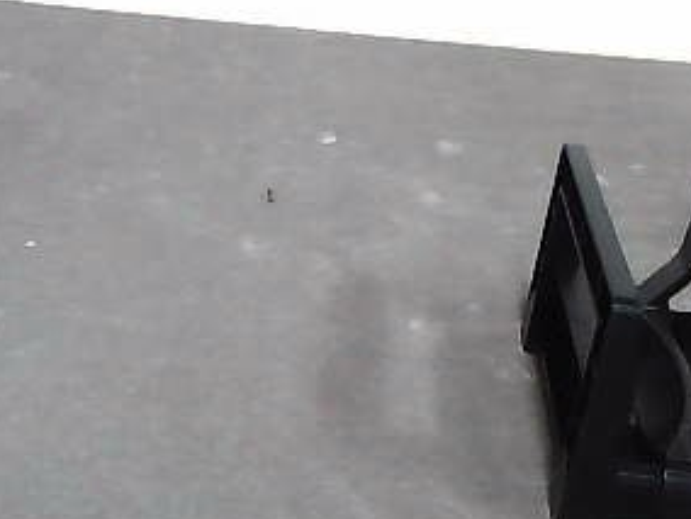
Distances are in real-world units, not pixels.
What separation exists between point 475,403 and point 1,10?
0.479 meters

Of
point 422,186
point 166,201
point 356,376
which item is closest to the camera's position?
point 356,376

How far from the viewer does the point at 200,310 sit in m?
0.417

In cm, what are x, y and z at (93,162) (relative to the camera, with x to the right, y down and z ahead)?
(-11.8, -4.5, 52.8)

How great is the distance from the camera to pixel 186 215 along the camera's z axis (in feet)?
1.596

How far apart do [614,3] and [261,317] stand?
1.464 feet

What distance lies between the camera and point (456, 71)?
705 millimetres

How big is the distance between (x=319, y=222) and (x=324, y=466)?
174 mm

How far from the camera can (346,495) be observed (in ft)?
1.076

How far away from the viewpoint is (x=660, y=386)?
1.170ft

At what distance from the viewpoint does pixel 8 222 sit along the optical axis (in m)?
0.465

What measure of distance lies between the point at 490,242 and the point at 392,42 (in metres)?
0.286

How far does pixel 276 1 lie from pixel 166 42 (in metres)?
0.093

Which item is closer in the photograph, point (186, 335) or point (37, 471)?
point (37, 471)

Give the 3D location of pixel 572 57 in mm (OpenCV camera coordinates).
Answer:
(152, -134, 757)

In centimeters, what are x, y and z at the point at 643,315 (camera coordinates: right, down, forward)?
(7.8, 1.5, 28.9)

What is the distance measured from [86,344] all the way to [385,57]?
382 mm

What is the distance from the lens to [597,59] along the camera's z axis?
29.79 inches

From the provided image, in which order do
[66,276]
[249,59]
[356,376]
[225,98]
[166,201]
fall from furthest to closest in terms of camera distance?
[249,59]
[225,98]
[166,201]
[66,276]
[356,376]

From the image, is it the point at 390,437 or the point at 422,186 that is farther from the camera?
the point at 422,186

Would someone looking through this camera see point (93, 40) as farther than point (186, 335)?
Yes

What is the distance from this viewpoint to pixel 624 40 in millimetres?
771

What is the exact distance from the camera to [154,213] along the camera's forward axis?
1.593 feet
